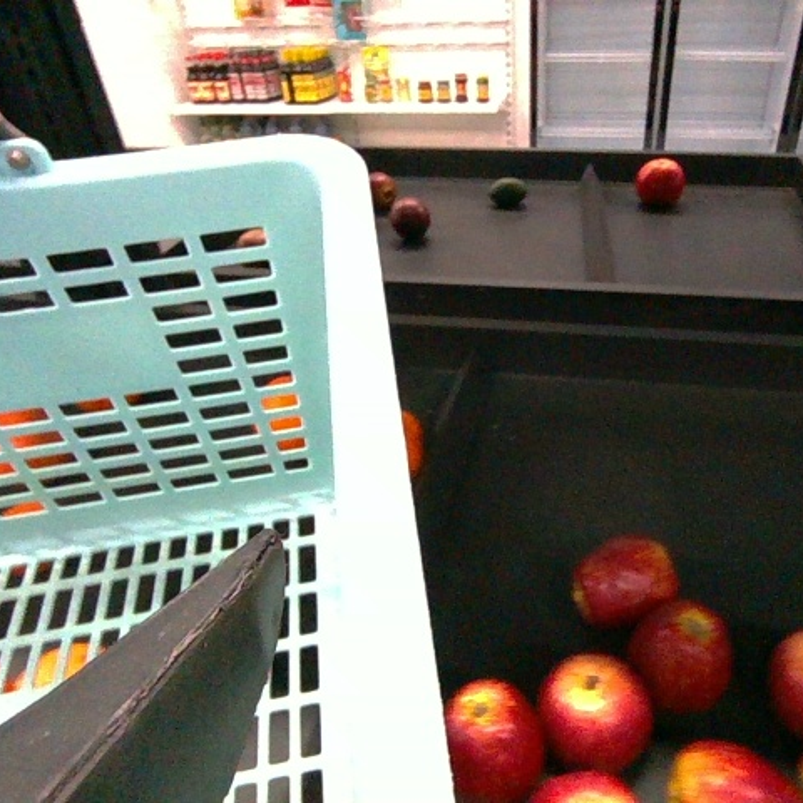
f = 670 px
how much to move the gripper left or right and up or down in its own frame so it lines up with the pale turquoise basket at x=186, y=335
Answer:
left: 15.8 cm / down: 5.7 cm
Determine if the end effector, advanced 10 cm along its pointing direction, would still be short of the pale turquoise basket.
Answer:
yes
